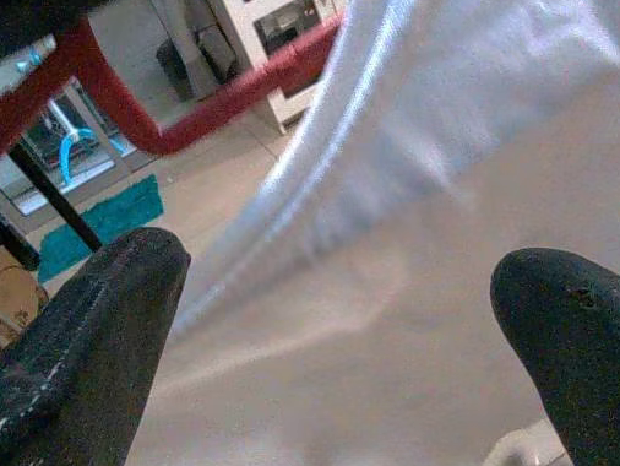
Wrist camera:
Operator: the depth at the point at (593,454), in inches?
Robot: 2.9
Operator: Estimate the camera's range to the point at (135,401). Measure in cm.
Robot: 8.1
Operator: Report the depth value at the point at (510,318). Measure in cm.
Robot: 9.8
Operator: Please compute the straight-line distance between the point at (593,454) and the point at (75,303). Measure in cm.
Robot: 7.8
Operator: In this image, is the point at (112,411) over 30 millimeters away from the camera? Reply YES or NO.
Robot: YES
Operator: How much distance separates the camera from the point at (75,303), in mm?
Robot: 68
